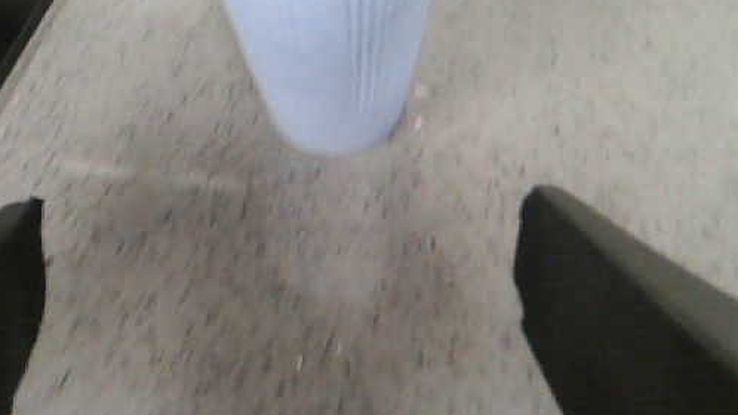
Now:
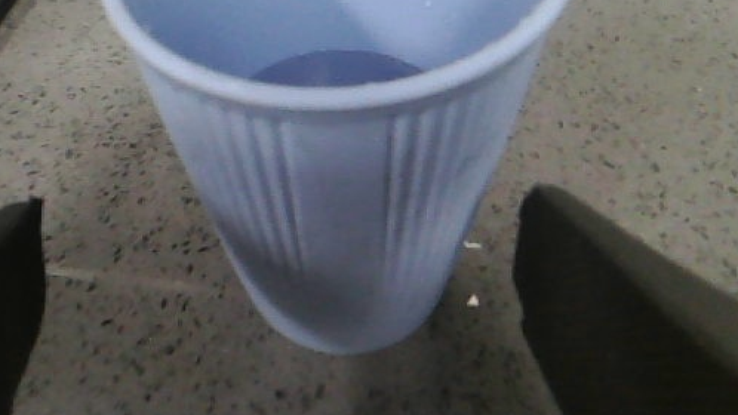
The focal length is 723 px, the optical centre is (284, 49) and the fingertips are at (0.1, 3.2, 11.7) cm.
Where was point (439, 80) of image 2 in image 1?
out of view
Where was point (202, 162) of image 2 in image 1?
[246, 15]
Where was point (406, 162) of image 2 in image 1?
[359, 9]
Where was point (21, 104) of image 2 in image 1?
[105, 4]
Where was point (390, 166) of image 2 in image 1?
[350, 12]
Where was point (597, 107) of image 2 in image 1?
[519, 2]
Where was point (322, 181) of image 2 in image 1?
[313, 21]
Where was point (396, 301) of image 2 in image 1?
[362, 110]
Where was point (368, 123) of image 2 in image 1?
out of view
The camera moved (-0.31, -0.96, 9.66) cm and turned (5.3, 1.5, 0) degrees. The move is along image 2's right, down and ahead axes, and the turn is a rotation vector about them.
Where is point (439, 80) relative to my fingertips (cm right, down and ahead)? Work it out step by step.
Same point in image 1: out of view, so can't triangulate
Estimated depth ≈ 10.0 cm
Right of the camera = (x - centre x) * depth / focal length = (439 - 284) * 10.0 / 723 = 2.1 cm
Down from the camera = (y - centre y) * depth / focal length = (80 - 49) * 10.0 / 723 = 0.4 cm
Offset = (right, down, depth) - fingertips = (2.1, 0.4, 10.0) - (0.1, 3.2, 11.7) = (2.0, -2.8, -1.7) cm
Between the fingers? no
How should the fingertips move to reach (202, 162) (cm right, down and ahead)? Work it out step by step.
Same point in image 1: (246, 15)
Lens distortion: small
With the camera's turn undone = (246, 15) rotated by (-5.3, -1.5, 0) degrees = (227, 82)
Disparity in y = 82 - 162 = -80 px
Pixels from centre = 82 - 49 = 33 px
Depth = (focal length * move down - pixels from centre * move ahead) / disparity = (723 * (-0.96) - 33 * 9.66) / (-80) = (-694.08 - 318.78) / (-80) = -1012.86 / (-80) = 12.7 cm
Right of the camera = (x - centre x) * depth / focal length = (202 - 284) * 12.7 / 723 = -1.4 cm
Down from the camera = (y - centre y) * depth / focal length = (162 - 49) * 12.7 / 723 = 2.0 cm
Offset = (right, down, depth) - fingertips = (-1.4, 2.0, 12.7) - (0.1, 3.2, 11.7) = (-1.5, -1.2, 1.0) cm
Between the fingers? maybe
